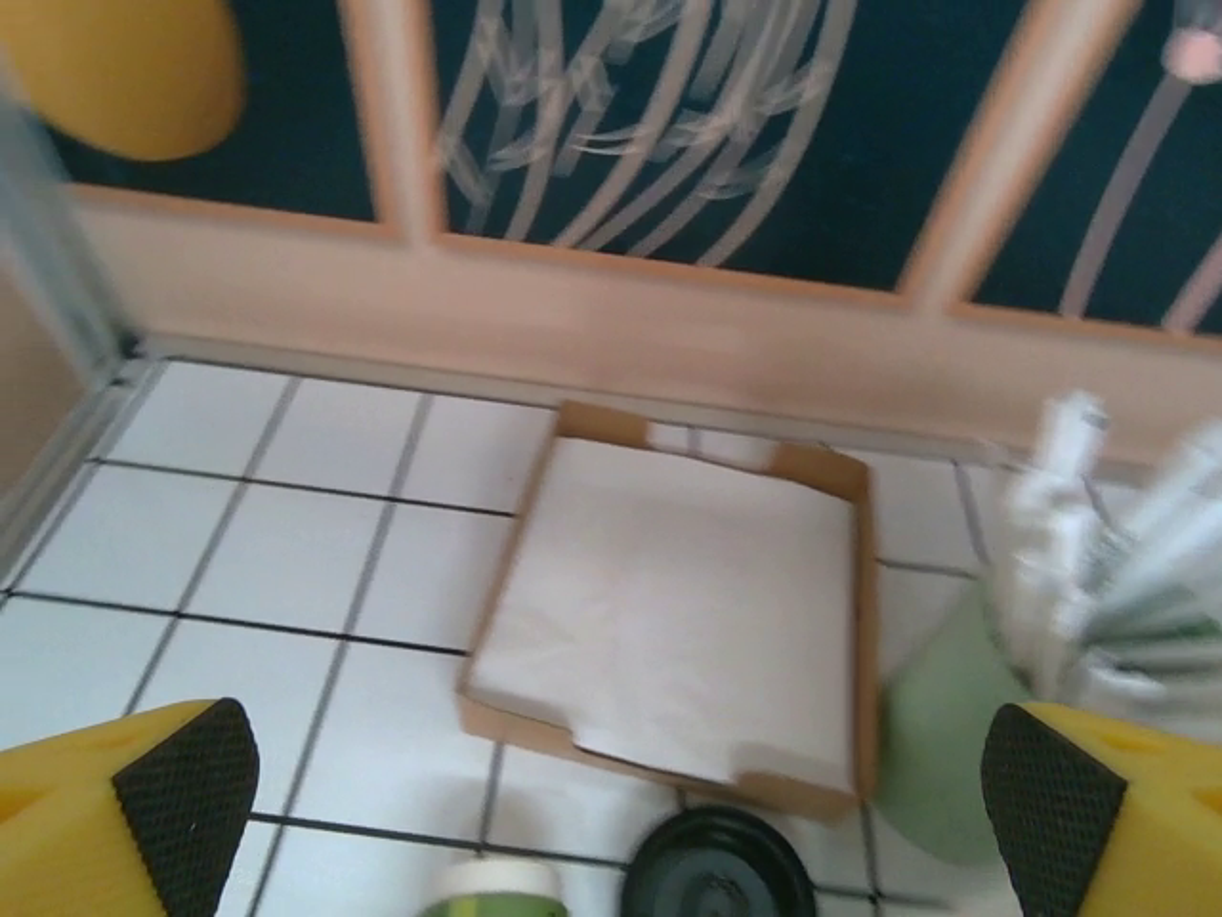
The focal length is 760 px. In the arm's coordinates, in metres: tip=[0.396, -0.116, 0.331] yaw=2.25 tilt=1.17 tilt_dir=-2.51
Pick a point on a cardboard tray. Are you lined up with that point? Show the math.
Cardboard tray: at (669, 612)
Going straight down, the gripper lands: below the picture
Offset right in the picture ≈ 0.065 m
Offset up in the picture ≈ 0.180 m
Picture right, in the arm's axes = (cos(yaw), sin(yaw)) = (cos(2.25), sin(2.25)) = (-0.628, 0.778)
Picture up, in the arm's axes = (-sin(yaw), cos(yaw)) = (-0.778, -0.628)
Move = offset right × picture right + offset up × picture up = 0.065 × (-0.628, 0.778) + 0.180 × (-0.778, -0.628) = (-0.181, -0.062) m
New position = tip + move = (0.396, -0.116) + (-0.181, -0.062) = (0.215, -0.178) m
Length of the move = √((-0.181)² + (-0.062)²) = 0.191 m
Lined up (within 0.02 m)? 0.191 ≥ 0.02, so no
